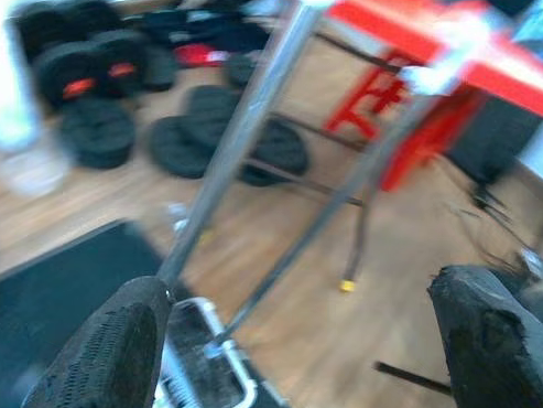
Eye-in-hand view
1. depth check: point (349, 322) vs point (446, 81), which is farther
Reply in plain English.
The farther one is point (349, 322).
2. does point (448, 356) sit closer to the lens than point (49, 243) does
yes
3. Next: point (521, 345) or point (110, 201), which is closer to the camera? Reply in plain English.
Point (521, 345) is closest.
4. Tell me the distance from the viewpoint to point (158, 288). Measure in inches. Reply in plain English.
Approximately 3.8 in.
